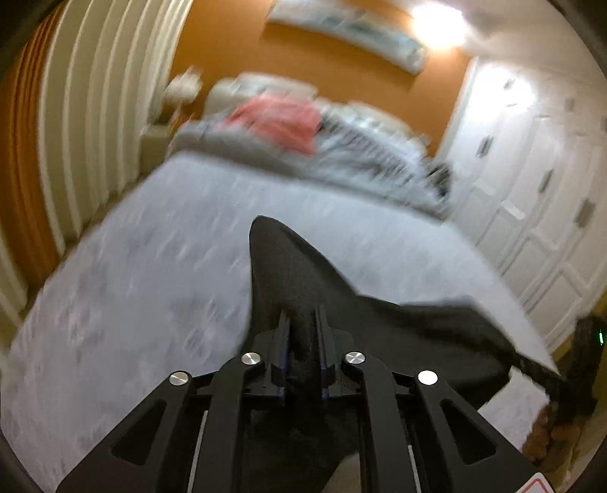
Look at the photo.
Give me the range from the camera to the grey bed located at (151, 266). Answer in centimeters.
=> 40.9
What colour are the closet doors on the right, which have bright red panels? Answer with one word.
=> White
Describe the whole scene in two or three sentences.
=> A bedroom is seen past a black two-fingered gripper, with a dark piece of cloth hanging at its jaws over a large pale grey bed. Rumpled bedding, pillows and a pinkish-red cloth are piled at the far end, against an orange wall with a picture on it. Pale curtains are on the left, white closet doors are on the right, and part of another gripper shows at the right edge.
